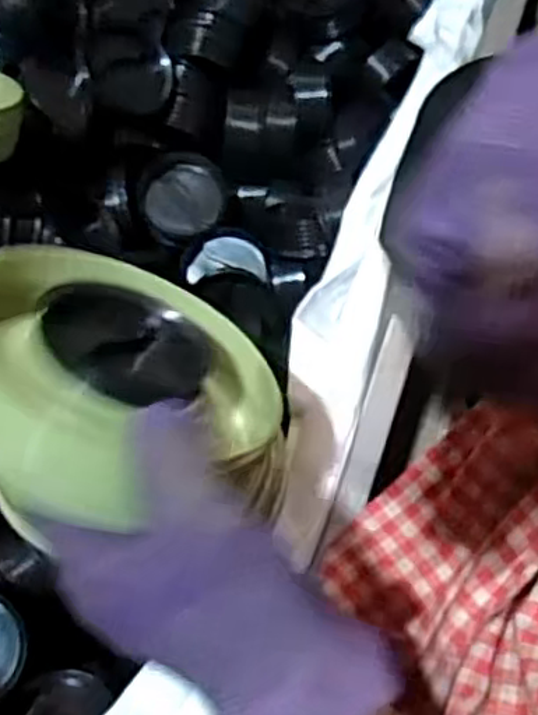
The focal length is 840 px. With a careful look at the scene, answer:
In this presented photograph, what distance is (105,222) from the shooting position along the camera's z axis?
0.61 meters

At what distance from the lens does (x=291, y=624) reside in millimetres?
252

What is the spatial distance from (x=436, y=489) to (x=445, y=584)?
51 millimetres

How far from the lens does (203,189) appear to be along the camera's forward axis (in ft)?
2.15

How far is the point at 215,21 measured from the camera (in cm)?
65.2

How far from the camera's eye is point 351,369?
0.51 metres

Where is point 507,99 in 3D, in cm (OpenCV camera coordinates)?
(8.4, -8.9, 30.6)

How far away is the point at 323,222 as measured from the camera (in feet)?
2.00

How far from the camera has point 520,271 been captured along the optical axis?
27.5cm

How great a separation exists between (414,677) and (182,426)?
22.7cm

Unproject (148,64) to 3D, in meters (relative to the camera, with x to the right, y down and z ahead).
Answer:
(-0.089, -0.212, 0.630)

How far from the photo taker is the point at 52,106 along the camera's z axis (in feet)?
1.90

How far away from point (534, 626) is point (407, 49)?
493 mm

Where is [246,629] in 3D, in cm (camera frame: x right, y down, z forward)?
(-0.7, 8.4, 25.1)

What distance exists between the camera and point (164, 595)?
0.854 ft
